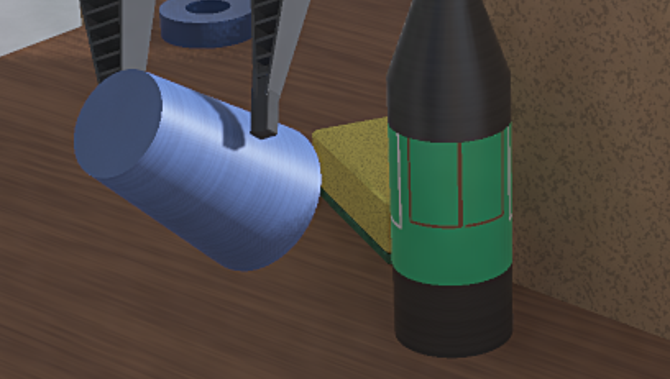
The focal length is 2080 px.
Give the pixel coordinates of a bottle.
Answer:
(450, 143)

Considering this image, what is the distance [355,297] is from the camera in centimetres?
108.7

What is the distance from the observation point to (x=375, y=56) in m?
1.420

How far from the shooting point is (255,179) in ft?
2.741

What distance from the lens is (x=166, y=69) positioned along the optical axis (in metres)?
1.412

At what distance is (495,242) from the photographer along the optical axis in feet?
3.297

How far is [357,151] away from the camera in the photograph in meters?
1.168

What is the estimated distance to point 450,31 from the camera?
0.964 meters

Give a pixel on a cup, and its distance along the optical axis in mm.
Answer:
(199, 168), 816 mm

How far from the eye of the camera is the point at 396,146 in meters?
0.993

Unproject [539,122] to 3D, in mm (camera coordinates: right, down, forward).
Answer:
(103, -34, 1045)

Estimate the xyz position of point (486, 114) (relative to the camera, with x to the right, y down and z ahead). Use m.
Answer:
(0.071, -0.036, 0.975)
